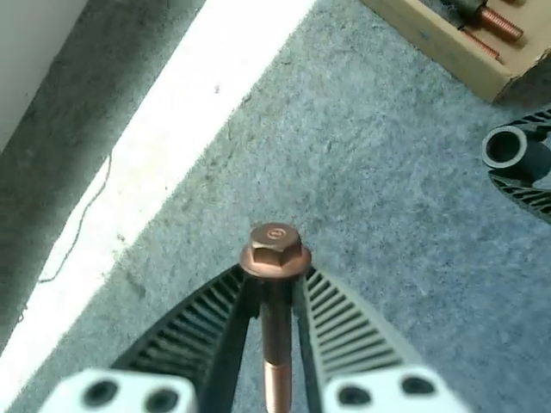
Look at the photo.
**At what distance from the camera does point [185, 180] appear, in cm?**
Maybe 33.7 centimetres.

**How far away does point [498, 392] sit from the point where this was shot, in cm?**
The depth is 25.3 centimetres.

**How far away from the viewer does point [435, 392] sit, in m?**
0.072 metres, roughly.

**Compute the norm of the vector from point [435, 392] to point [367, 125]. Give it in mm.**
Approximately 240 millimetres.

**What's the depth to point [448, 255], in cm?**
It's about 26.8 centimetres away.

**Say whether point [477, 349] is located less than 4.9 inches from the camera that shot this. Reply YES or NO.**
NO.

